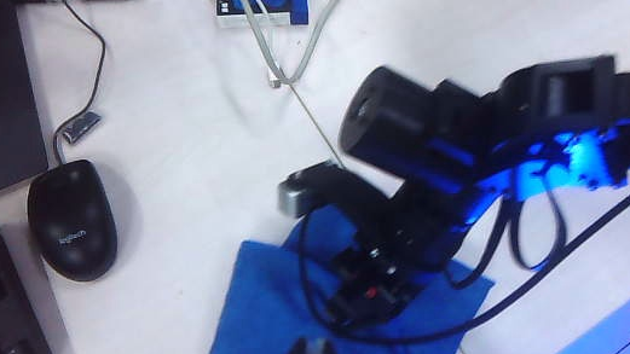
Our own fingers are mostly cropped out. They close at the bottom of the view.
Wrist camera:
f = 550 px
[INFO] the rag @ column 273, row 320 offset from the gripper tips along pointing direction: 243 mm.
[INFO] remaining stroke from fingertips to the mouse @ column 73, row 220: 295 mm.
